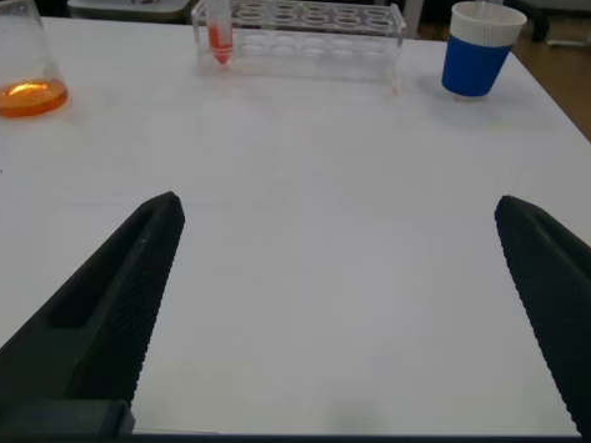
Please determine whether the surface at 471,399 is closer to the camera than the surface at 512,130.
yes

Measure how much further back the surface at 141,70 is relative to the surface at 494,171. Tell me briefly.
Around 132 millimeters deeper.

how far away is the surface at 189,295 from the camera in this shot
Tell me briefly.
It's about 271 millimeters away.

